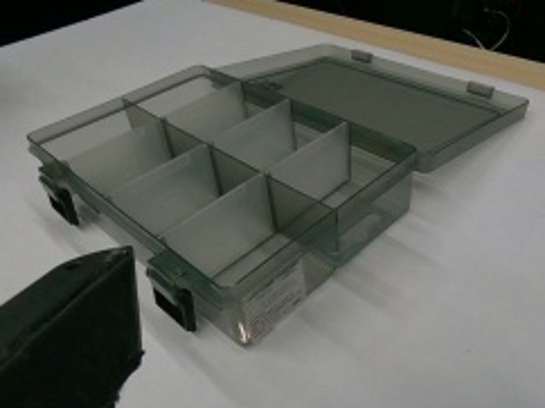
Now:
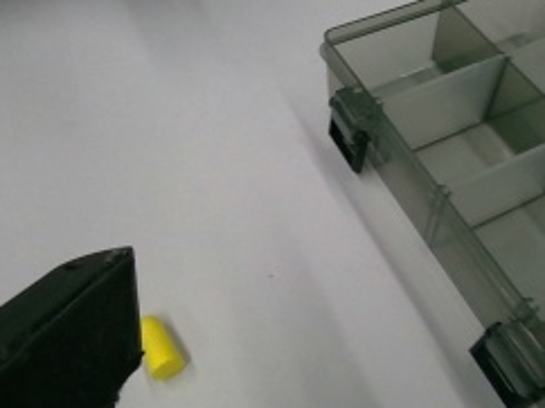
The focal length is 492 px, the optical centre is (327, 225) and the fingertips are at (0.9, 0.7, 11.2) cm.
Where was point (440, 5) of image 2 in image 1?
[123, 105]
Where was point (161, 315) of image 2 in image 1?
out of view
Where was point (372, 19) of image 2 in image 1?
[67, 121]
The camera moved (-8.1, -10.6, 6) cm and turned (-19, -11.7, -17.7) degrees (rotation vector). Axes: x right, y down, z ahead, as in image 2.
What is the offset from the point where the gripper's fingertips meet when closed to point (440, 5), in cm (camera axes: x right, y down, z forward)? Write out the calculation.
In image 1: (123, 105)
Lens distortion: small
Corrected for the turn = (123, 105) rotated by (19, 11.7, 17.7) degrees = (285, -126)
Shift in x = 285 - 440 = -155 px
Pixels from centre = 285 - 327 = -42 px
Depth = (focal length * move right - pixels from centre * move ahead) / shift = (492 * (-8.1) - (-42) * 6) / (-155) = (-3985.2 - (-252)) / (-155) = -3733.2 / (-155) = 24.1 cm
Right of the camera = (x - centre x) * depth / focal length = (440 - 327) * 24.1 / 492 = 5.5 cm
Down from the camera = (y - centre y) * depth / focal length = (5 - 225) * 24.1 / 492 = -10.8 cm
Offset = (right, down, depth) - fingertips = (5.5, -10.8, 24.1) - (0.9, 0.7, 11.2) = (4.6, -11.5, 12.9) cm
Would the fingertips close on that exact spot? no
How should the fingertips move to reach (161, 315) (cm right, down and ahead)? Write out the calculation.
In image 1: out of view, so can't triangulate
Depth: about 19.8 cm
Right of the camera = (x - centre x) * depth / focal length = (161 - 327) * 19.8 / 492 = -6.7 cm
Down from the camera = (y - centre y) * depth / focal length = (315 - 225) * 19.8 / 492 = 3.6 cm
Offset = (right, down, depth) - fingertips = (-6.7, 3.6, 19.8) - (0.9, 0.7, 11.2) = (-7.6, 2.9, 8.6) cm
Would the fingertips close on that exact spot? no
